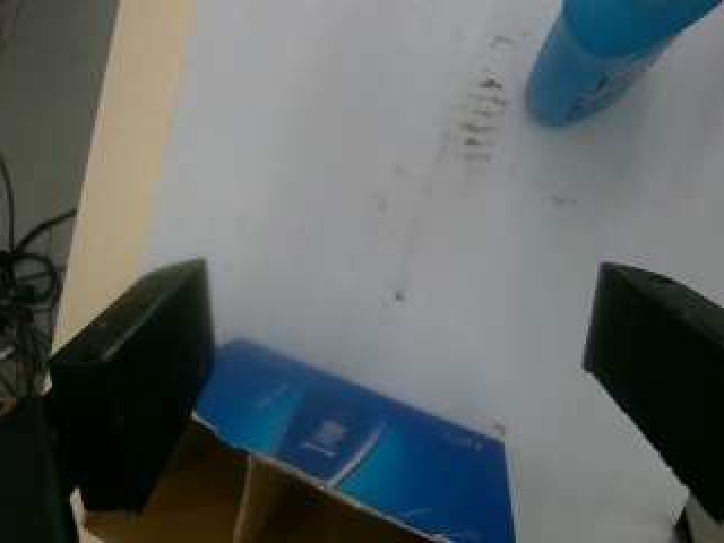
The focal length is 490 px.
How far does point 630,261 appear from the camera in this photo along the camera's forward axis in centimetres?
37.0

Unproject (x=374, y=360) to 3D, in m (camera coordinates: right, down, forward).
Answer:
(0.010, 0.076, 0.418)

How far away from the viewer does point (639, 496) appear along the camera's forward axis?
0.383m

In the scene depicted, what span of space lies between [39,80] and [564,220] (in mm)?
1335

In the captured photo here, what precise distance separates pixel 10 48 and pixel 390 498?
4.822 feet

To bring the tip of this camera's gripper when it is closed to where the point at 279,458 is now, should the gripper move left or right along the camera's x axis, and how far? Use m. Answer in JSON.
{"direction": "left", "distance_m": 0.054}

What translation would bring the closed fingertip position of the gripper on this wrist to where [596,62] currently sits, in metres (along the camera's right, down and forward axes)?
(0.103, -0.106, 0.119)

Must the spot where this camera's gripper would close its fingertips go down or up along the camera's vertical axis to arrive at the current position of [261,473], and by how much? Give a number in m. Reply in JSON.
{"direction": "down", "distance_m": 0.116}

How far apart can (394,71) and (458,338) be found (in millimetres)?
220

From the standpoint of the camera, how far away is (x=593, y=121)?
0.366 m

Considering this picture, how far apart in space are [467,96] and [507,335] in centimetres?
19.1

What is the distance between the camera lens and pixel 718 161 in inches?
13.85

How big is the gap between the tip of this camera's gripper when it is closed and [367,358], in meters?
0.313

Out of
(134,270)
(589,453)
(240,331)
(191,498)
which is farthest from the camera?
(134,270)

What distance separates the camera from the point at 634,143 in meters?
0.362

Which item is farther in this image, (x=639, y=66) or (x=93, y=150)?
(x=93, y=150)

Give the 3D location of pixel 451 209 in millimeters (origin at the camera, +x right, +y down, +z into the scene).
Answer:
(71, -49, 393)

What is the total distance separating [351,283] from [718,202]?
277 mm

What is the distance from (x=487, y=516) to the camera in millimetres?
288

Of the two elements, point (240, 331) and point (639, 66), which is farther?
point (240, 331)

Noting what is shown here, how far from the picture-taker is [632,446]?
38.1 centimetres

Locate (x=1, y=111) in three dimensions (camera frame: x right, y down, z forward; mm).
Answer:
(-926, -409, 1229)

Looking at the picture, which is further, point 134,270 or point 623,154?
point 134,270

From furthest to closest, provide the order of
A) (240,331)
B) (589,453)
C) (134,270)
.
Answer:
(134,270) → (240,331) → (589,453)

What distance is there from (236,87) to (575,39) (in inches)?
11.37

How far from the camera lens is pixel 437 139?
390 millimetres

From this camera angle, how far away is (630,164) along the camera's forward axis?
1.193ft
